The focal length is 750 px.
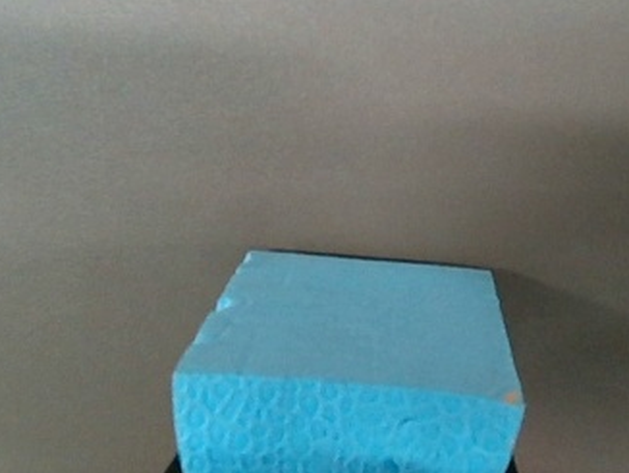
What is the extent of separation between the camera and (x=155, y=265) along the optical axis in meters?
0.193

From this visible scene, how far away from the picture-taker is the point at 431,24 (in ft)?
0.543

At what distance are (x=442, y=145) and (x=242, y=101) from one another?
4.8 cm

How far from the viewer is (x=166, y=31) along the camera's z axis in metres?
0.173

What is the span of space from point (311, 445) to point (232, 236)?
72mm

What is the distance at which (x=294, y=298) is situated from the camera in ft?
0.506

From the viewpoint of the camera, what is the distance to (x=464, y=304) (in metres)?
0.157

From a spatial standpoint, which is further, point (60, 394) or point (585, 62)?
point (60, 394)

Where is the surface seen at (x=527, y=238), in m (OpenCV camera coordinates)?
(0.052, 0.000, 0.179)

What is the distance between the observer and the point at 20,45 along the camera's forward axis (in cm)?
17.8

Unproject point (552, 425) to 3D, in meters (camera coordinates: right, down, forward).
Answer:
(0.063, 0.050, 0.195)

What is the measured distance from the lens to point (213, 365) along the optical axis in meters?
0.128

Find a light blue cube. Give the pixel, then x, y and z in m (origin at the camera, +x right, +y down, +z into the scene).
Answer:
(352, 390), at (0.006, 0.025, 0.124)

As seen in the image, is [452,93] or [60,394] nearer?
[452,93]

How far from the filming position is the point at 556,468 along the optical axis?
199 mm

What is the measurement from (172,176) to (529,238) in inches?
3.46

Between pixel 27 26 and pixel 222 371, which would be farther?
pixel 27 26

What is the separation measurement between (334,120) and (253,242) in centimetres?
3.7
